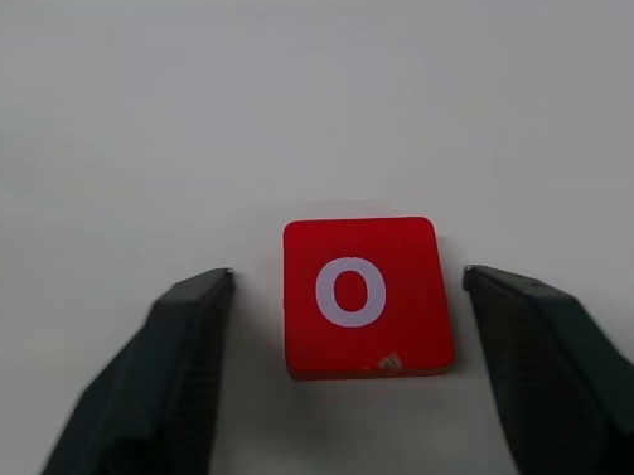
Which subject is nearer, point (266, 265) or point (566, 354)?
point (566, 354)

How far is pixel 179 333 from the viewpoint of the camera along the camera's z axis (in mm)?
71

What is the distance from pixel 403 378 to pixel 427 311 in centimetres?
1.7

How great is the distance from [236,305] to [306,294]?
0.02 metres

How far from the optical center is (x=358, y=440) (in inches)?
3.83

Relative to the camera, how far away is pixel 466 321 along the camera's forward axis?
10.7cm

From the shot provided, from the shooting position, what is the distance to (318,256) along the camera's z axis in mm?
99

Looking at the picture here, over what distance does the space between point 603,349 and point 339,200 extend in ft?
0.22

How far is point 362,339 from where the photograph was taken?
0.09 metres

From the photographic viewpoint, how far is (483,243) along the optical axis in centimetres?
11.6

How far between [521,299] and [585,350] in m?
0.01

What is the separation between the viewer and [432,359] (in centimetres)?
9.2

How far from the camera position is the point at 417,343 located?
3.66 inches

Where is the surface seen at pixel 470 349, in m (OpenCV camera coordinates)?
(0.032, 0.024, 0.105)

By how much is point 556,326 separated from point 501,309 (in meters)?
0.02

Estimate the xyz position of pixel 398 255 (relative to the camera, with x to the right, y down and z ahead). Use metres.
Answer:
(0.016, 0.004, 0.100)

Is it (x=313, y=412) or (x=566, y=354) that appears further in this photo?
(x=313, y=412)

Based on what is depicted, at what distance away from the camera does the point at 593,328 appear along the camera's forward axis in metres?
0.07

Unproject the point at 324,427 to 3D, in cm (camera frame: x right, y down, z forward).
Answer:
(0.1, 3.8, 9.8)
